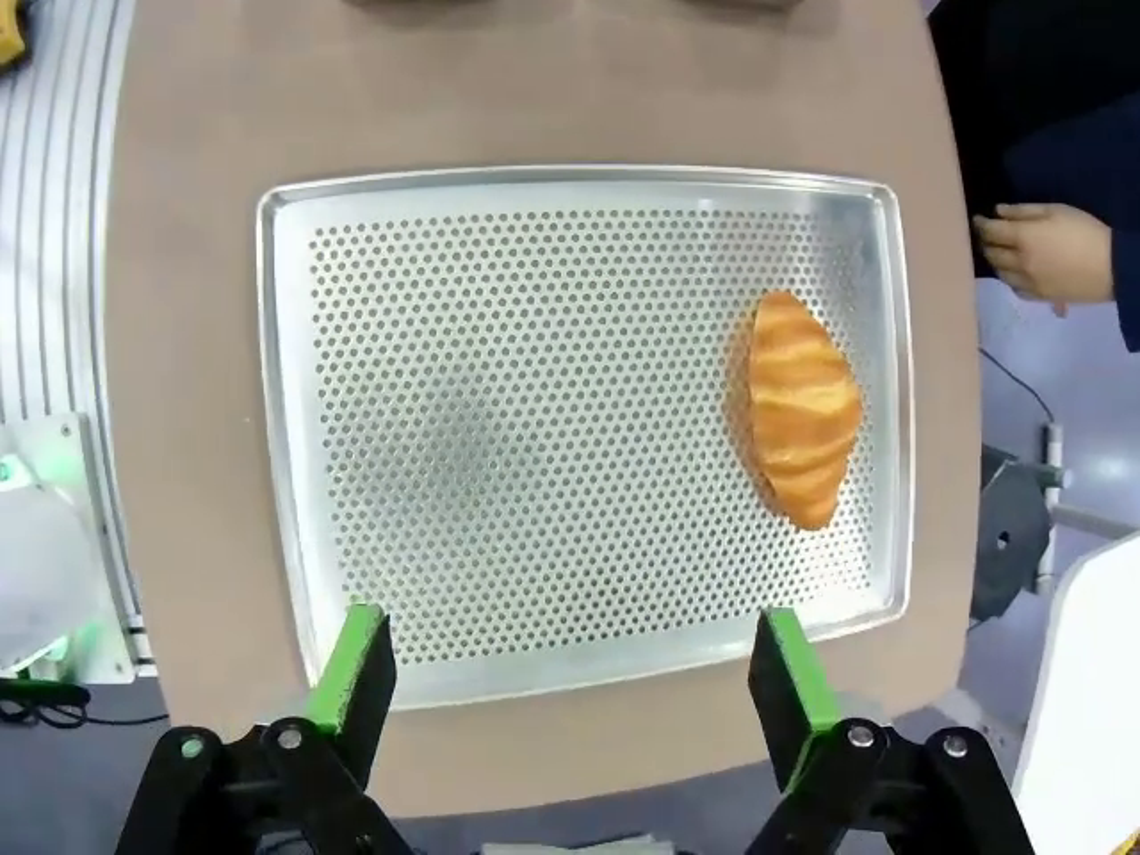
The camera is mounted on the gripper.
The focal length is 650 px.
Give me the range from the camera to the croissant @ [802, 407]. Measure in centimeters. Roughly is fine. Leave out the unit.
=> 35
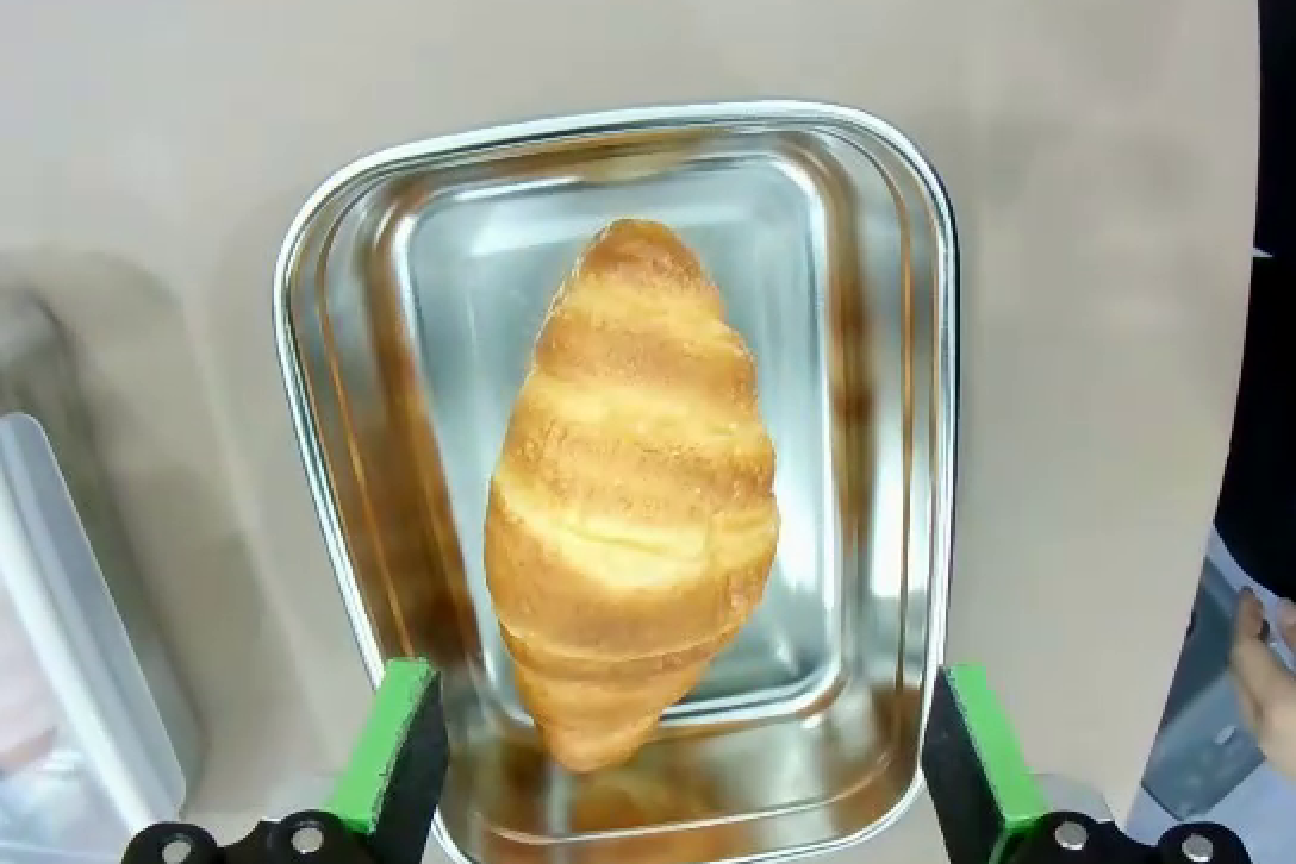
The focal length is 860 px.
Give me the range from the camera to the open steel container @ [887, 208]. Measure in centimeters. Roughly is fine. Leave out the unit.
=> 17
